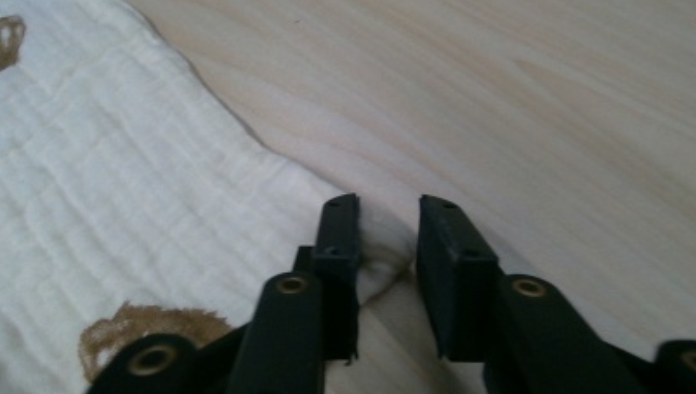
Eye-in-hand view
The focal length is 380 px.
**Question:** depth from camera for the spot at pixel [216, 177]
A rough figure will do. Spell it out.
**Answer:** five inches

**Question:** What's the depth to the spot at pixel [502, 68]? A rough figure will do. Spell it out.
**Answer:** five inches

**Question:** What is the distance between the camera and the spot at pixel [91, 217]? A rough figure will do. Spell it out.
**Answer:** five inches

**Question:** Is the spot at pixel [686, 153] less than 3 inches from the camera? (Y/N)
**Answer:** N

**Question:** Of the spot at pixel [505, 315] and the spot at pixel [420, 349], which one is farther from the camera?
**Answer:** the spot at pixel [420, 349]

